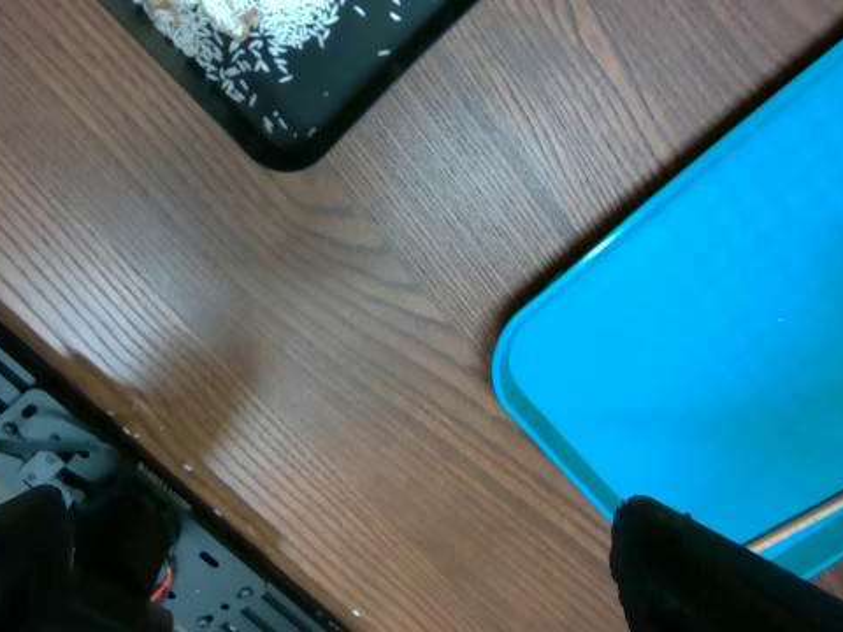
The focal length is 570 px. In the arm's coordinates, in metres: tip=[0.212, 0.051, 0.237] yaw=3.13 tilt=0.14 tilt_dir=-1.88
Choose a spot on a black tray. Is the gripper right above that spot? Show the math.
Black tray: at (339, 72)
Spot straight below the gripper: (326, 240)
Error right in the picture ≈ 0.007 m
Error up in the picture ≈ 0.090 m
Picture right, in the arm's axes = (cos(yaw), sin(yaw)) = (cos(3.13), sin(3.13)) = (-1.000, 0.012)
Picture up, in the arm's axes = (-sin(yaw), cos(yaw)) = (-0.012, -1.000)
Move = error right · picture right + error up · picture up = 0.007 · (-1.000, 0.012) + 0.090 · (-0.012, -1.000) = (-0.008, -0.090) m
Target = tip + move = (0.212, 0.051) + (-0.008, -0.090) = (0.204, -0.039) m
Distance to move = √((-0.008)² + (-0.090)²) = 0.090 m
Lined up (within 0.02 m)? 0.090 ≥ 0.02, so no
